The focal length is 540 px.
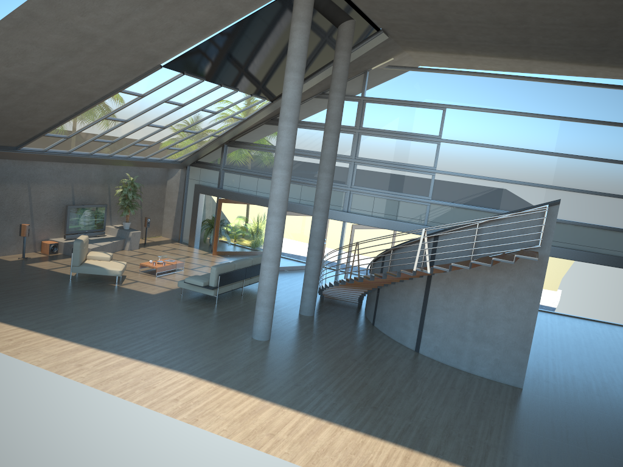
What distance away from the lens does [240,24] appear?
10619 millimetres

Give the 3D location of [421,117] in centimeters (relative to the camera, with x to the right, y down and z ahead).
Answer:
(319, -337, 1559)

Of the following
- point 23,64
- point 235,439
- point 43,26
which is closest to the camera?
point 235,439

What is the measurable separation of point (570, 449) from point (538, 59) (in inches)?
402

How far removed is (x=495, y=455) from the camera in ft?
24.9

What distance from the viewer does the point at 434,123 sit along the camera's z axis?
1550cm

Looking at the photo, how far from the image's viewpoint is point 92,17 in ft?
29.1

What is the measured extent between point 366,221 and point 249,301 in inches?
182

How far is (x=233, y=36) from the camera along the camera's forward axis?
11030mm

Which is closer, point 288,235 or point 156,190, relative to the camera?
point 288,235

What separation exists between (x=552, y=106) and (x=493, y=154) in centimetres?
196

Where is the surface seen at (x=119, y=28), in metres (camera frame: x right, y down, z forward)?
(-3.37, -3.59, 9.47)

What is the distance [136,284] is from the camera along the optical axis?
1369cm

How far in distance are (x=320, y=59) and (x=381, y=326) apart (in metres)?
6.91

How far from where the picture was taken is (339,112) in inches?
488

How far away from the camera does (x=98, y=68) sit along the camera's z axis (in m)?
10.6

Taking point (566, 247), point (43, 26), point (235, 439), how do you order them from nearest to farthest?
point (235, 439) < point (43, 26) < point (566, 247)

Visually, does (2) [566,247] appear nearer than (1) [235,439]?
No

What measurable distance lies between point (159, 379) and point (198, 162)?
12.1 m

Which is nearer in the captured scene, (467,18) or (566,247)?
(467,18)

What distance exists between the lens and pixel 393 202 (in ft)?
52.8

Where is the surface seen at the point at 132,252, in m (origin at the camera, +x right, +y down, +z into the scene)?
(-5.76, 0.60, 17.41)

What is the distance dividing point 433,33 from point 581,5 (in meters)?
3.94
